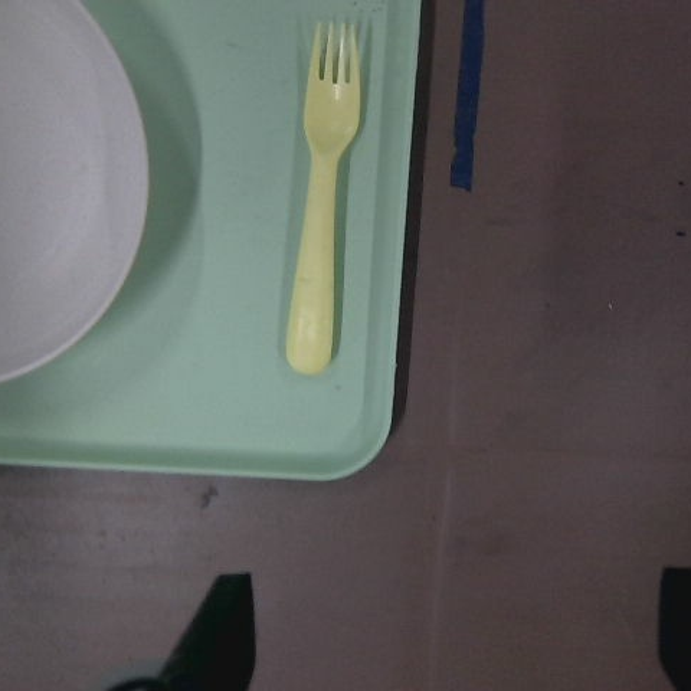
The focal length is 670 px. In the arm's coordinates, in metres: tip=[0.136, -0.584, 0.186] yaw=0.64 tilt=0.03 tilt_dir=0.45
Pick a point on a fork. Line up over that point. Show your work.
Fork: pixel (334, 82)
Where the gripper would land: (418, 418)
Gap right in the picture ≈ -0.036 m
Gap up in the picture ≈ 0.161 m
Picture right, in the arm's axes = (cos(yaw), sin(yaw)) = (cos(0.64), sin(0.64)) = (0.802, 0.597)
Picture up, in the arm's axes = (-sin(yaw), cos(yaw)) = (-0.597, 0.802)
Move = gap right × picture right + gap up × picture up = -0.036 × (0.802, 0.597) + 0.161 × (-0.597, 0.802) = (-0.125, 0.108) m
New position = tip + move = (0.136, -0.584) + (-0.125, 0.108) = (0.011, -0.476) m
Distance to move = √((-0.125)² + 0.108²) = 0.165 m
Lined up already (within 0.02 m)? 0.165 ≥ 0.02, so no
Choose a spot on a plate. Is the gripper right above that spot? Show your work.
Plate: pixel (43, 151)
Where the gripper would land: (418, 418)
Gap right in the picture ≈ -0.172 m
Gap up in the picture ≈ 0.133 m
Picture right, in the arm's axes = (cos(yaw), sin(yaw)) = (cos(0.64), sin(0.64)) = (0.802, 0.597)
Picture up, in the arm's axes = (-sin(yaw), cos(yaw)) = (-0.597, 0.802)
Move = gap right × picture right + gap up × picture up = -0.172 × (0.802, 0.597) + 0.133 × (-0.597, 0.802) = (-0.217, 0.004) m
New position = tip + move = (0.136, -0.584) + (-0.217, 0.004) = (-0.081, -0.580) m
Distance to move = √((-0.217)² + 0.004²) = 0.217 m
Lined up (within 0.02 m)? 0.217 ≥ 0.02, so no
